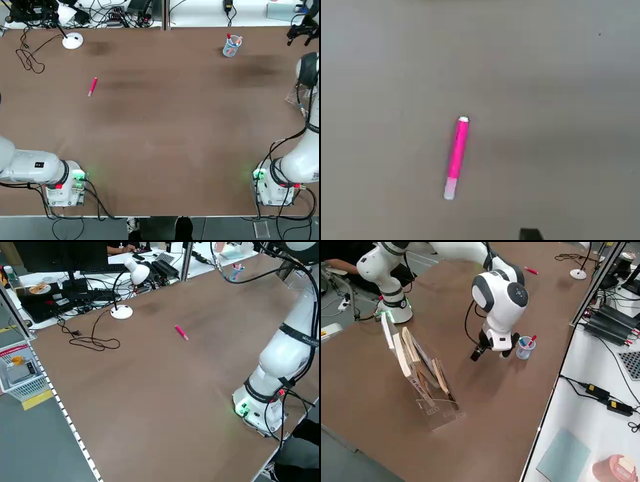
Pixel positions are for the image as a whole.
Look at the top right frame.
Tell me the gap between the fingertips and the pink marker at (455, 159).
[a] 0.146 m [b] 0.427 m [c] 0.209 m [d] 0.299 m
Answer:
b
